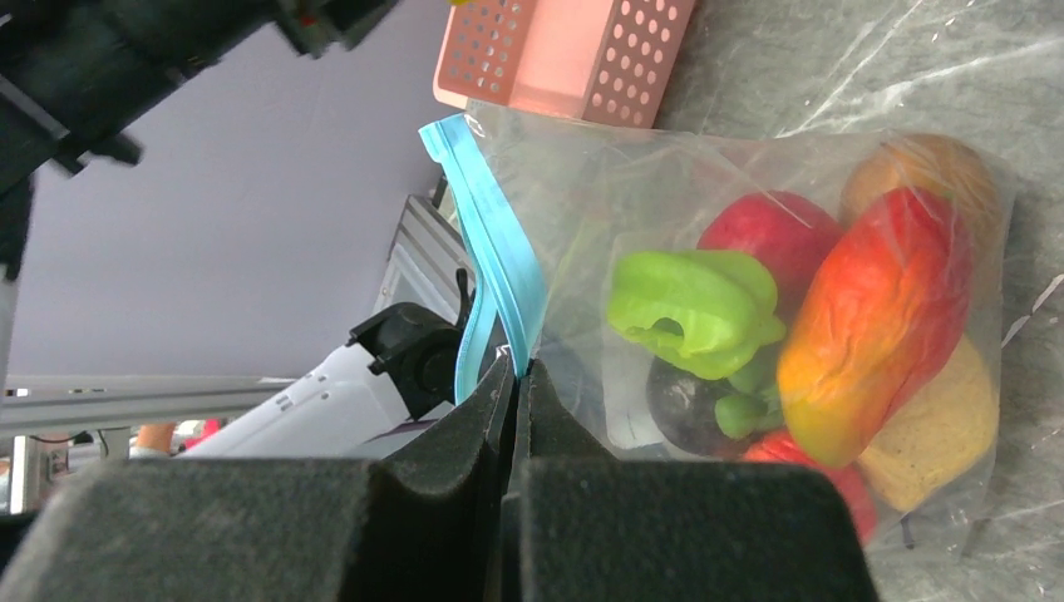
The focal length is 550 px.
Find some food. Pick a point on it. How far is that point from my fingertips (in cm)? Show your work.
Where the fingertips would meet: at (520, 367), depth ≈ 14.9 cm
Food: at (877, 329), depth ≈ 20.2 cm
Ahead = object depth - fingertip depth = 20.2 - 14.9 = 5.3 cm
Right of the fingertips ≈ 13.1 cm
Down from the fingertips ≈ -0.7 cm
Total distance = sqrt(ahead^2 + right^2 + down^2) = sqrt(5.3^2 + 13.1^2 + (-0.7)^2) = 14.1 cm
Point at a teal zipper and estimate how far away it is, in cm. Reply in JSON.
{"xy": [511, 289], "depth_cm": 13.5}
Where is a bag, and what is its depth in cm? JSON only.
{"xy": [744, 287], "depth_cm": 22.3}
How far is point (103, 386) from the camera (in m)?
0.60
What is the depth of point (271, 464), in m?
0.03
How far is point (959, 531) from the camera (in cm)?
26.6
